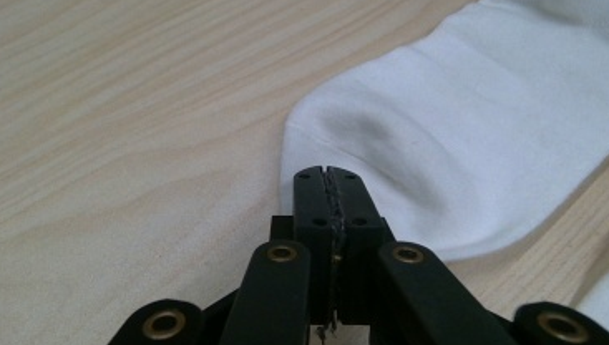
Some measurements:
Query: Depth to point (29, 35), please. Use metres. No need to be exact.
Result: 0.15 metres or so.
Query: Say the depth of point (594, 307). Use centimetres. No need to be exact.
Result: I'd estimate 9 centimetres.
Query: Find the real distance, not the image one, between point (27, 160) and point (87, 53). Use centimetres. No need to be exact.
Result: My estimate is 5 centimetres.
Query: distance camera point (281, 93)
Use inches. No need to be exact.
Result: Point (281, 93) sits about 6 inches away.
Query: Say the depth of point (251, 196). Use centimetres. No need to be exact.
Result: It's 12 centimetres away.
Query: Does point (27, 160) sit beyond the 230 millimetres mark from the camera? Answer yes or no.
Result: No.
